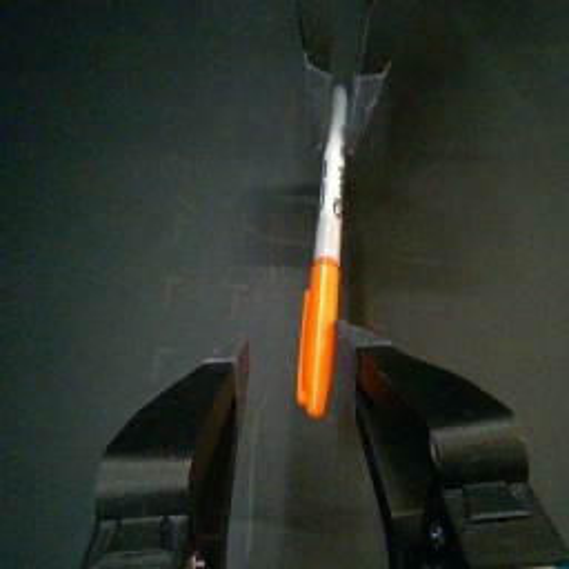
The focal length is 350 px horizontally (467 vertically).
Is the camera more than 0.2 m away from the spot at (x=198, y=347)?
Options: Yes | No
Yes
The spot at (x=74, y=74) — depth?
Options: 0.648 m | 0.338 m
0.338 m
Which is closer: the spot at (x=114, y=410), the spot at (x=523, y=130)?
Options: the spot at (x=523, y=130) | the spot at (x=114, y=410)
the spot at (x=114, y=410)
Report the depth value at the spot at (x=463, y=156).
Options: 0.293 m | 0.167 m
0.293 m
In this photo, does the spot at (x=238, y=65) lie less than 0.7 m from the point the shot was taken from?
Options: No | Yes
Yes
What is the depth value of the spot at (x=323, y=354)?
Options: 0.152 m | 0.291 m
0.152 m
